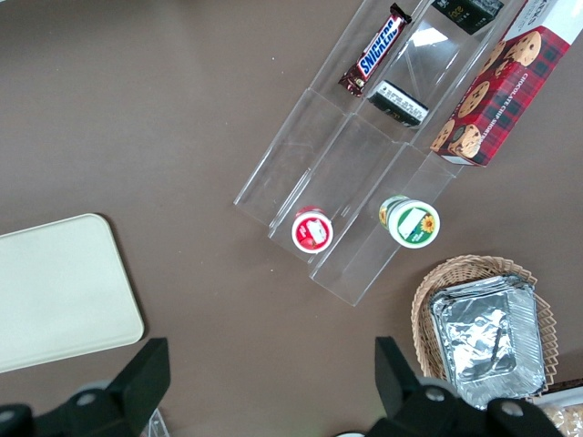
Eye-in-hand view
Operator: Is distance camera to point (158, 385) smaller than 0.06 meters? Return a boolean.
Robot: false
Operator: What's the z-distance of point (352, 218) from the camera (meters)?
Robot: 0.562 meters
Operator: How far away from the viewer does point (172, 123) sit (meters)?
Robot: 0.585 meters
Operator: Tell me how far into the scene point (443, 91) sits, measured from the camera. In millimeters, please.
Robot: 556 millimeters
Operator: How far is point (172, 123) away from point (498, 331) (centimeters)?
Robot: 61.0 centimeters
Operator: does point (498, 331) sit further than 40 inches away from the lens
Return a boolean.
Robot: false
